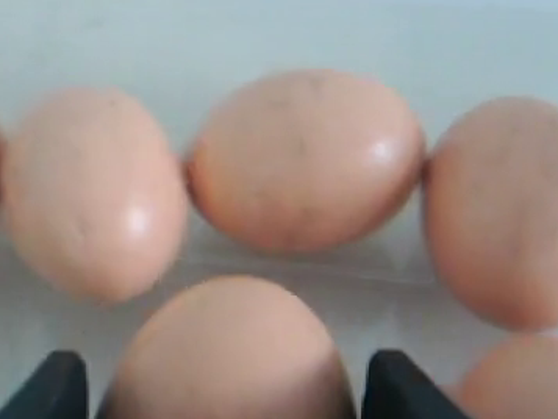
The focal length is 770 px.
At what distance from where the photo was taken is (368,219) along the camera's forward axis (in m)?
0.180

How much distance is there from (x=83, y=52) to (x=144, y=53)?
2.1cm

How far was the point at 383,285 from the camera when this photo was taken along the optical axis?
0.202 metres

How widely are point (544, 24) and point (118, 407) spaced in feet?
0.758

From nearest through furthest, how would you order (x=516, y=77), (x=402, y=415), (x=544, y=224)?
1. (x=402, y=415)
2. (x=544, y=224)
3. (x=516, y=77)

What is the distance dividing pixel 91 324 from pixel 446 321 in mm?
88

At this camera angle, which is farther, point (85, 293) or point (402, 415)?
point (85, 293)

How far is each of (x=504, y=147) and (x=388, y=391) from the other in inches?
3.41

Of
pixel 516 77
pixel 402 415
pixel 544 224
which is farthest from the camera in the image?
pixel 516 77

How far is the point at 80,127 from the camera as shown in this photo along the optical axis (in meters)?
0.170

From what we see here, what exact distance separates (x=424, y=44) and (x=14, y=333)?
6.60 inches

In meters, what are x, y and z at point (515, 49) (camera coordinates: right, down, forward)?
(0.081, -0.055, 0.272)

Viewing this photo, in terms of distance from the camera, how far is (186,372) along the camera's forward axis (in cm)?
10.2

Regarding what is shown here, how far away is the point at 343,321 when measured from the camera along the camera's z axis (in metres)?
0.194

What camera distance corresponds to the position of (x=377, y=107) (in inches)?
7.11

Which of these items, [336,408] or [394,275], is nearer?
[336,408]

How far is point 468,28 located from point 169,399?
0.707 feet

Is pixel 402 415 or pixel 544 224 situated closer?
pixel 402 415

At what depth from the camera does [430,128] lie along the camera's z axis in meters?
0.244

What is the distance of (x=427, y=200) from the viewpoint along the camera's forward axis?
0.603ft

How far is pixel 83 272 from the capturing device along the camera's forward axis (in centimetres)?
16.6

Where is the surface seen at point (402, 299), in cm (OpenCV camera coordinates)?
(3.1, 2.3, 19.9)

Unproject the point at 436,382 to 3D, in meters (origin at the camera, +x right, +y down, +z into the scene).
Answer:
(0.037, 0.040, 0.183)
